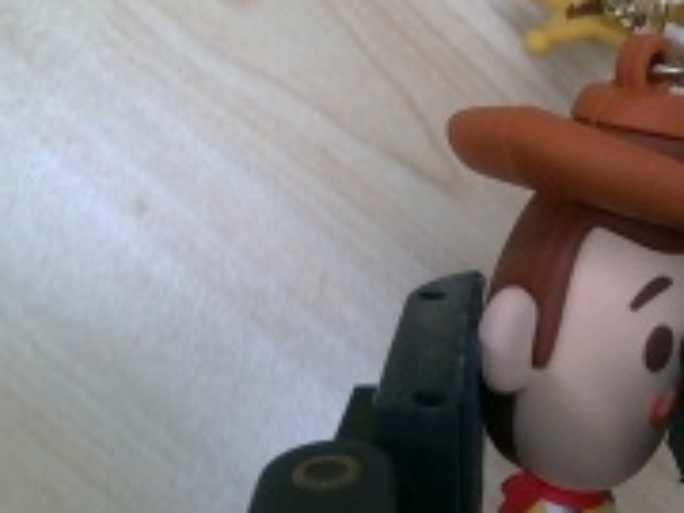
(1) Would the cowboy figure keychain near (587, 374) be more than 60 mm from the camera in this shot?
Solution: yep
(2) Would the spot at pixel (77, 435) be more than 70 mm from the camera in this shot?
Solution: yep
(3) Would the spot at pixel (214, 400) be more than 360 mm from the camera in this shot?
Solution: nope
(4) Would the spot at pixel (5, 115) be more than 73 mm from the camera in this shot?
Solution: yep
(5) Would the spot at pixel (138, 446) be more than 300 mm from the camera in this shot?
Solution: nope
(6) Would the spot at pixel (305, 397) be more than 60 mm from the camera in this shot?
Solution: yep
